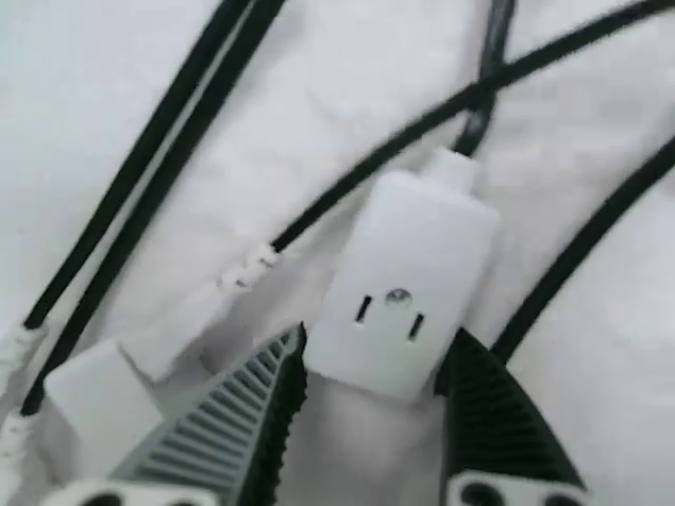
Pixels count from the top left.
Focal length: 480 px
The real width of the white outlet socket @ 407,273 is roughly 2.8 centimetres.
